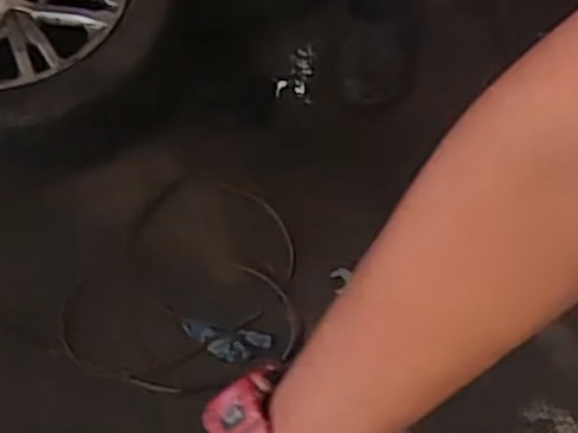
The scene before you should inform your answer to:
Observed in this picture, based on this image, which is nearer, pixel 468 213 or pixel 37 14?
pixel 468 213

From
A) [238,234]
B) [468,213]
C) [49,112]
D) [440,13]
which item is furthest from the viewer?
[440,13]

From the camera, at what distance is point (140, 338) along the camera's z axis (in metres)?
1.221

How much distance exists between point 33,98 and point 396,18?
25.31 inches

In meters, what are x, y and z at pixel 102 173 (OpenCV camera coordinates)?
(-0.283, -0.066, 1.246)

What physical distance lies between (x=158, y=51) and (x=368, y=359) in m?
1.042

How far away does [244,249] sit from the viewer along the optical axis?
129.4 centimetres

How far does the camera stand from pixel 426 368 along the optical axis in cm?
37.2

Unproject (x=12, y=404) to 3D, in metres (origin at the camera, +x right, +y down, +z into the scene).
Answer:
(-0.421, 0.286, 1.248)

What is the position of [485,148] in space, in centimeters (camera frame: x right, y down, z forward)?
(7.8, -2.7, 32.8)

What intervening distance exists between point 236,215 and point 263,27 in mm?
349

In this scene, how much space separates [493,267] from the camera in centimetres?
34.2

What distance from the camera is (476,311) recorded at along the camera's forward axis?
35.4 cm

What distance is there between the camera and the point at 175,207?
1.292 metres

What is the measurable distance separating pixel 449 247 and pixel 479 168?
0.037 meters

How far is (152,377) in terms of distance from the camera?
1196 mm

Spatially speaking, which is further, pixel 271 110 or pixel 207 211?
pixel 271 110

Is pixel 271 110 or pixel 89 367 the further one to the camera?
pixel 271 110

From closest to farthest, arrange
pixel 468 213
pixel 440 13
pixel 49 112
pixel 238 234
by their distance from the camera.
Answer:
pixel 468 213 < pixel 49 112 < pixel 238 234 < pixel 440 13

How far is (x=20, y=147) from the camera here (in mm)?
1180

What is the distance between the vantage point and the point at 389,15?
1.449 m

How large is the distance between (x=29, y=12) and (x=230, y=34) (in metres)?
0.331

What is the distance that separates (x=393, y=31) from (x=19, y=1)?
0.627 m
